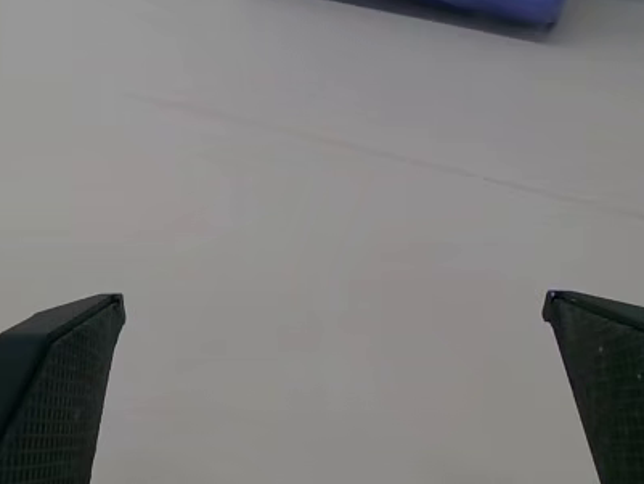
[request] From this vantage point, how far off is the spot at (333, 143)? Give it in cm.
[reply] 28
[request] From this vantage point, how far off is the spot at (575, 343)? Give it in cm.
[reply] 10
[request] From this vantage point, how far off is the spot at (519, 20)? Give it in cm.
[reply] 46
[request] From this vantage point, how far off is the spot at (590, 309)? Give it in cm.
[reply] 9
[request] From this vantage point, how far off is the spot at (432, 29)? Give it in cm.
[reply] 45
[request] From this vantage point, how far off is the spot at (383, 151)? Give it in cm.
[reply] 28
